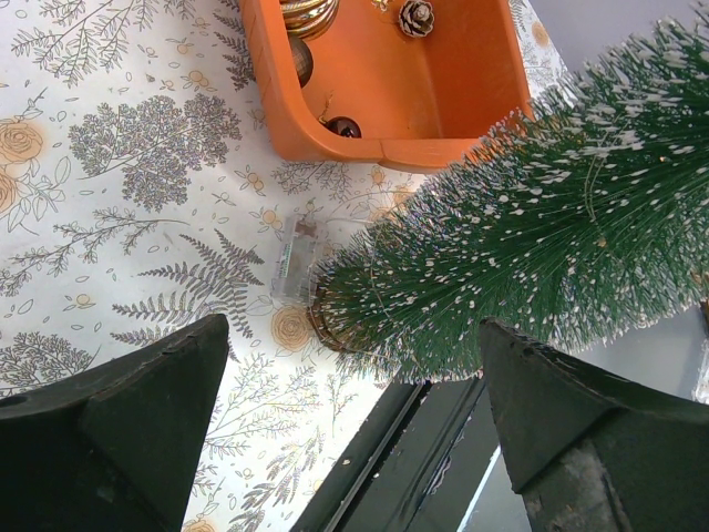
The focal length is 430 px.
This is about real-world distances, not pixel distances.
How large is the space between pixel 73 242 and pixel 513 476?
31.1 cm

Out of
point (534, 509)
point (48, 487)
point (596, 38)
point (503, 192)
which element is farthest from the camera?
point (596, 38)

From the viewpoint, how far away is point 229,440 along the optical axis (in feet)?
1.104

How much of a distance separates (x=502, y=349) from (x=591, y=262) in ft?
0.231

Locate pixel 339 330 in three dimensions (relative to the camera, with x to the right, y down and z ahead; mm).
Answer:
(-12, 46, 327)

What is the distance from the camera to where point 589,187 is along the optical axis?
149mm

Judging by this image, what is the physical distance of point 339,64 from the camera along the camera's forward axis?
438 mm

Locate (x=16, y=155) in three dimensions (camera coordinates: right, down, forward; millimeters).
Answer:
(-229, -77, 288)

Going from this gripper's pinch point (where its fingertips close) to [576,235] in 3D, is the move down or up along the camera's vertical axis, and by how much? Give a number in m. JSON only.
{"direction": "up", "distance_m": 0.032}

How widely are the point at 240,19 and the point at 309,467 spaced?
0.405 metres

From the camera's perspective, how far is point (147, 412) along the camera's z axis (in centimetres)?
9.2

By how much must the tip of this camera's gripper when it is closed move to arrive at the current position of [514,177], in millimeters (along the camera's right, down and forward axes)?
(62, -54, 15)

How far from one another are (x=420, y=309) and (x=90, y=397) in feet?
0.542

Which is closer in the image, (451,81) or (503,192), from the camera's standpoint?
(503,192)

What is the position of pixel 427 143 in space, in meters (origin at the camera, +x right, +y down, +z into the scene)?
(0.057, -0.101, 0.345)

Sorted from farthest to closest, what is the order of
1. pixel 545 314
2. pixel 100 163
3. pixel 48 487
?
pixel 100 163
pixel 545 314
pixel 48 487

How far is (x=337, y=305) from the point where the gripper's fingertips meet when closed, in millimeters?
154

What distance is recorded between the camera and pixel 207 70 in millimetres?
369

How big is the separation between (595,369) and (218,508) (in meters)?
0.321

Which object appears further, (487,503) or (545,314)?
(487,503)

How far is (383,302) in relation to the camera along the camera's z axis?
0.801 feet

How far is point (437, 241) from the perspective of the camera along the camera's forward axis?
19.3 cm

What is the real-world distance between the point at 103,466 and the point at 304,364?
30.6cm

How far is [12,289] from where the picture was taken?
277 millimetres

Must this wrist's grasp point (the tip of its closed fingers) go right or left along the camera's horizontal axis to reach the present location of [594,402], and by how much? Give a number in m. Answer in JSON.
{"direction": "right", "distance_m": 0.045}

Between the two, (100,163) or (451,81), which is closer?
(100,163)

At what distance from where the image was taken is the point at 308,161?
0.381m
